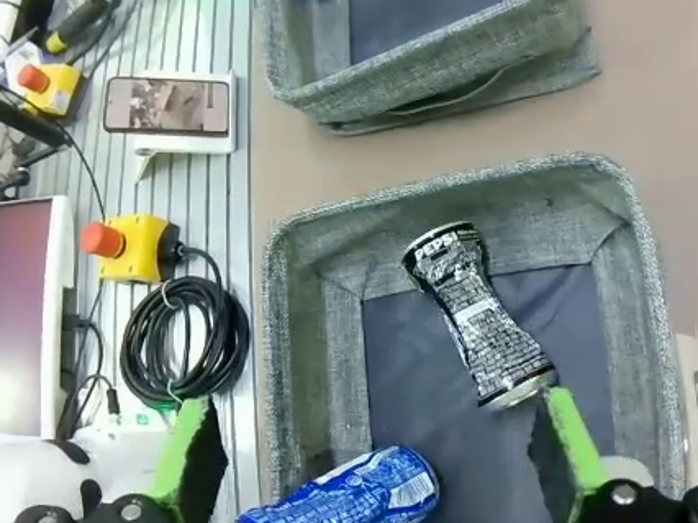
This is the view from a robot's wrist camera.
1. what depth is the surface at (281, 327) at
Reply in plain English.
That's 36.0 cm.
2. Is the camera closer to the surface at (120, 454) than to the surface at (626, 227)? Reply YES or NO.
NO
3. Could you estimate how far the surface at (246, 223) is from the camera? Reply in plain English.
The surface at (246, 223) sits about 65.1 cm away.
